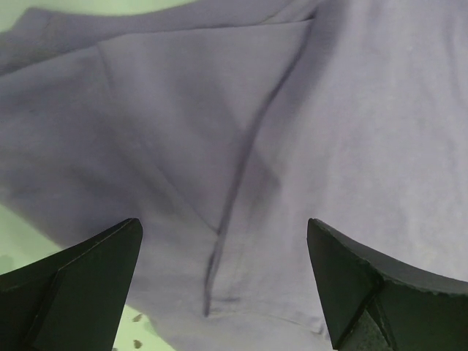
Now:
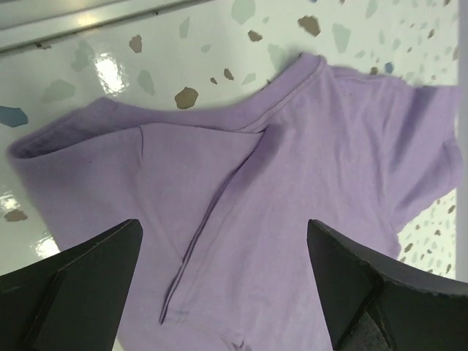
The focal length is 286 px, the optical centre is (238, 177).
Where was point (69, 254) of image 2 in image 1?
on the gripper
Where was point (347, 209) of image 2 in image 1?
[430, 199]
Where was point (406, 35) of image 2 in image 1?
out of view
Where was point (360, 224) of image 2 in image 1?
[451, 217]
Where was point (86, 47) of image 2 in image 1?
out of view
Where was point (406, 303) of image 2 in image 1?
on the gripper
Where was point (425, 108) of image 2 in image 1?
out of view
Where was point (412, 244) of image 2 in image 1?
out of view
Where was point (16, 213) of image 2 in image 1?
out of view
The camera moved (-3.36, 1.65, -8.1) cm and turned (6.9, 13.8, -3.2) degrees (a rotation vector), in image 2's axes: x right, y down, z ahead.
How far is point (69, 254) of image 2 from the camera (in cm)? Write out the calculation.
Same point in image 1: it moves with the camera, so can't triangulate
Estimated depth ≈ 9.5 cm
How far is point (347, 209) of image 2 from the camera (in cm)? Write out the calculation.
Same point in image 1: (430, 199)
Lens distortion: small
Corrected for the turn = (430, 199) rotated by (-6.9, -13.8, 3.2) degrees = (343, 238)
Parallax in y = 238 − 209 = 29 px
Pixels from centre = 238 − 177 = 61 px
Depth = (focal length × move down − pixels from centre × move ahead) ÷ parallax = (286 × 1.65 − 61 × (-8.1)) ÷ 29 = (471.9 − (-494.1)) ÷ 29 = 966 ÷ 29 = 33.3 cm
